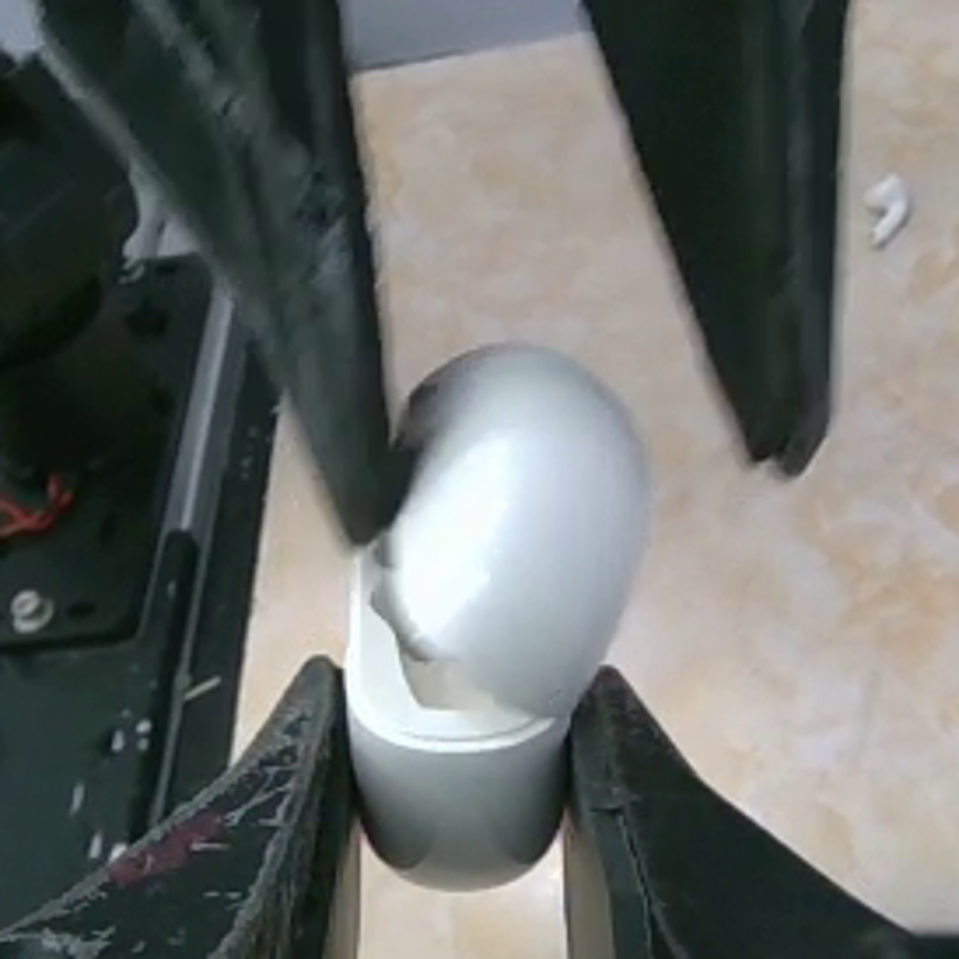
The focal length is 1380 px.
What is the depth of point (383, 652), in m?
0.122
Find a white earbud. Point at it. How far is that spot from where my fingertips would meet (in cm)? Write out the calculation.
Where the fingertips would meet: at (486, 691), depth: about 14.9 cm
White earbud: at (495, 589), depth: about 11.6 cm
Ahead = object depth - fingertip depth = 11.6 - 14.9 = -3.3 cm
Right of the fingertips: about 0.2 cm
Down from the fingertips: about -1.3 cm
Straight-line distance = sqrt(ahead^2 + right^2 + down^2) = sqrt((-3.3)^2 + 0.2^2 + (-1.3)^2) = 3.6 cm
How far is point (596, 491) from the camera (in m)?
0.121
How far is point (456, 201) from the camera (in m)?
0.592
